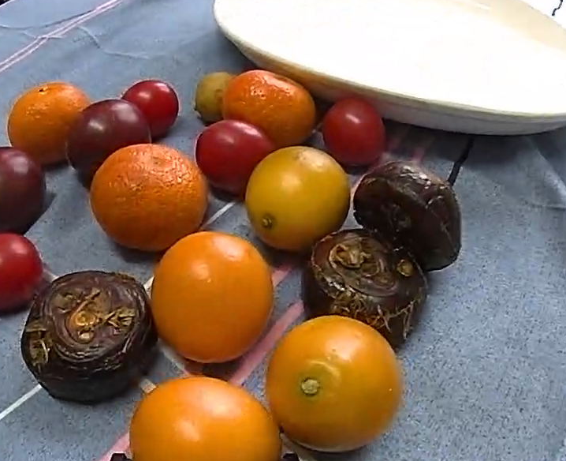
### Could you tell me how far apart the point at (351, 26) and the point at (76, 435) really are? No need to be exact. Tell me briefly.
Roughly 31 cm in a straight line.

### how far away is the point at (400, 325) from the point at (360, 351)
No need to be exact. Tell me briefly.
Somewhere around 4 cm.

### When you look at this photo, can you tell me which of the two, the point at (76, 435) or the point at (48, 141), is positioned farther away from the camera that took it? Tell me briefly.
The farther one is the point at (48, 141).

### Please give distance of the point at (348, 386) from the point at (48, 141). No need to be exact. Tell me briefly.
Looks like 18 cm.

### Of the two, the point at (62, 112) and the point at (351, 26), which one is farther back? Tell me briefly.
Looks like the point at (351, 26).

